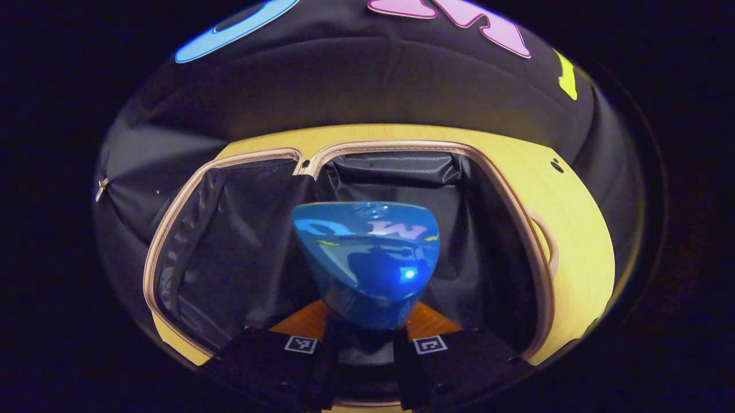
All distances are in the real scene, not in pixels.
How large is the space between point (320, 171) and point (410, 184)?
12.3cm

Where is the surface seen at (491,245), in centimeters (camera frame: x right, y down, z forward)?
(15.2, 4.7, 18.5)

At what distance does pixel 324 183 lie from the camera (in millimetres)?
217

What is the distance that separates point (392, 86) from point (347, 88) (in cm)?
8.6

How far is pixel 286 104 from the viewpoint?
0.302 meters

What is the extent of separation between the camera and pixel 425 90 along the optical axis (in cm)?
27.7

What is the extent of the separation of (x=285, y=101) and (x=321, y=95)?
0.273ft

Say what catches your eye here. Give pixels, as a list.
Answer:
- glossy blue tube [367,258]
- suitcase [519,189]

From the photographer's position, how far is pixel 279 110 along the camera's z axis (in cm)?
31.8

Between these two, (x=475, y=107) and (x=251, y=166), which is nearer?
(x=251, y=166)

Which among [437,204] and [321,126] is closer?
[437,204]

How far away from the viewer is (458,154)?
23.0 centimetres

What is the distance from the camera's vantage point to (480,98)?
270 mm

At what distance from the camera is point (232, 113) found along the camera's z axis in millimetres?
293

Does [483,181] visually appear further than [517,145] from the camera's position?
No

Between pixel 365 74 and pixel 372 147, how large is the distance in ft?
0.641

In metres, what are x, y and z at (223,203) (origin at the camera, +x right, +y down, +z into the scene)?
(-0.215, -0.013, 0.214)

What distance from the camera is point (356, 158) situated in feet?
0.751
